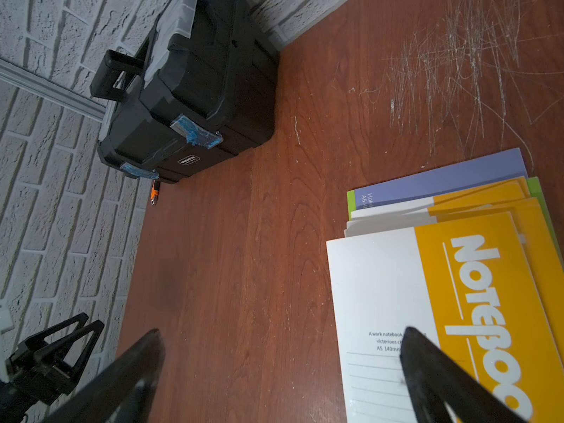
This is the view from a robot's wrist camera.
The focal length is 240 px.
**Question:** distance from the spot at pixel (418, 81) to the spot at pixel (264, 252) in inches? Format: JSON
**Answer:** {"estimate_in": 11.1}

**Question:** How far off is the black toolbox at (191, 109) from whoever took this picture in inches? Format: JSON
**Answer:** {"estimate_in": 12.7}

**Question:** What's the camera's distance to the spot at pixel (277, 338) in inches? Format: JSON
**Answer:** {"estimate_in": 12.3}

